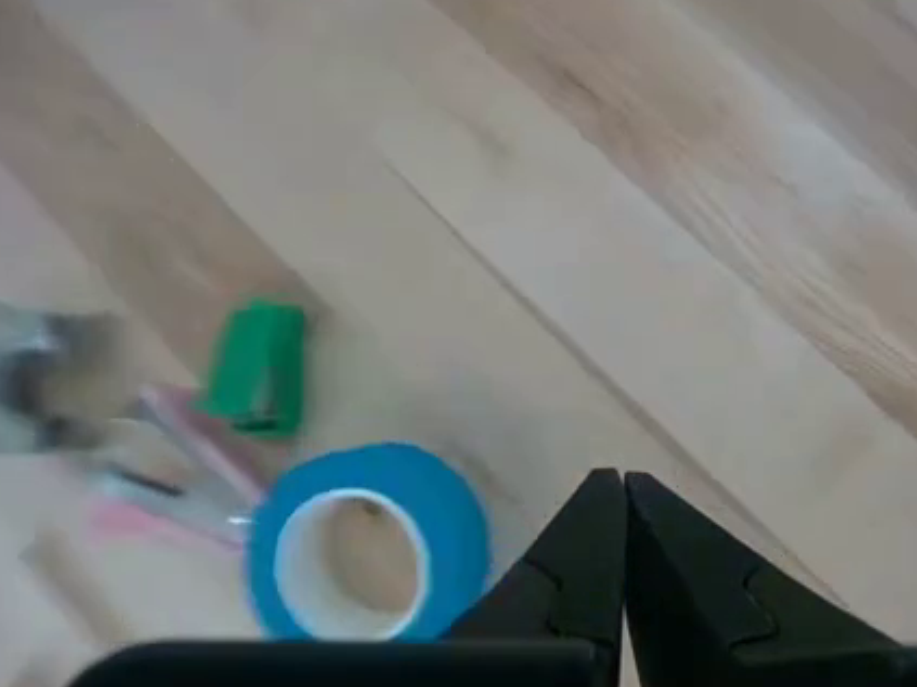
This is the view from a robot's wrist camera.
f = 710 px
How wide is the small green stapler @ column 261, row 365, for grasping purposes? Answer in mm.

25 mm

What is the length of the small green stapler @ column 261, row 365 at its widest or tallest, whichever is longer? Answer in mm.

38 mm

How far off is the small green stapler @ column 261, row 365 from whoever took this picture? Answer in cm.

19.1 cm

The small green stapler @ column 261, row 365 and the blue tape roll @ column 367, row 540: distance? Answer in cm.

5.9 cm

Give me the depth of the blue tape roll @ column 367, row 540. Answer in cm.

20.7 cm

